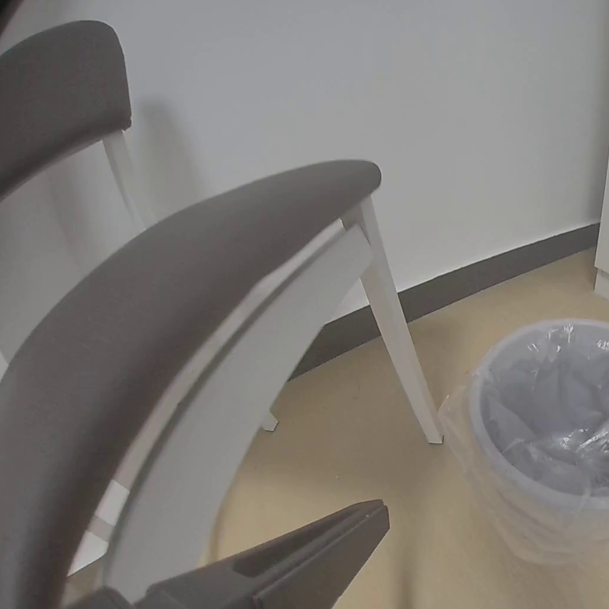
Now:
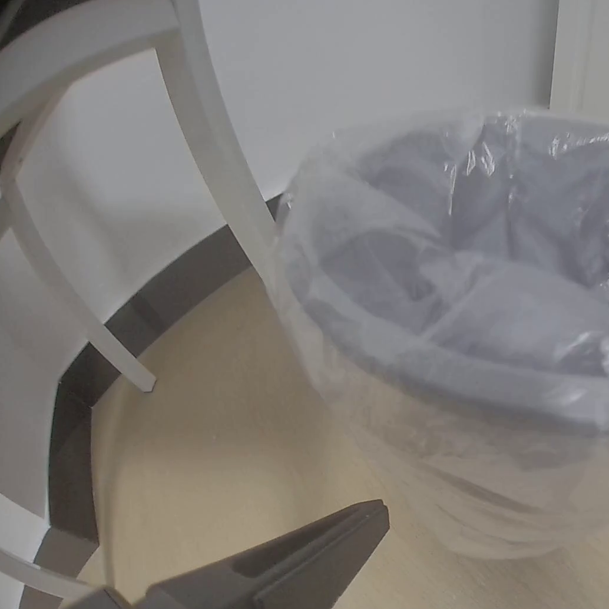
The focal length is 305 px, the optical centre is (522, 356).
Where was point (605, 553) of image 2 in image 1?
[600, 585]
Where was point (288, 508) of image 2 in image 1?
[397, 533]
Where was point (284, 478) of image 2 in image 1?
[395, 514]
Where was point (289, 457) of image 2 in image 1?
[400, 500]
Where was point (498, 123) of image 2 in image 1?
[559, 330]
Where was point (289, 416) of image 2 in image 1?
[401, 472]
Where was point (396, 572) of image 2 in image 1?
[468, 580]
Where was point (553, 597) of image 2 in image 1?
[563, 607]
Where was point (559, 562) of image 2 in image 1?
[570, 586]
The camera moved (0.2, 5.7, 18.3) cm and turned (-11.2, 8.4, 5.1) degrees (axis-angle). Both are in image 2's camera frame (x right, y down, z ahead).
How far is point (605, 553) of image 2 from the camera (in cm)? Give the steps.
Same point in image 1: (600, 585)
Lens distortion: too large to triangulate
Estimated depth ≈ 23.5 cm
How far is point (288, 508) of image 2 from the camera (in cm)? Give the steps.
Same point in image 1: (397, 533)
Lens distortion: too large to triangulate
Estimated depth ≈ 23.1 cm
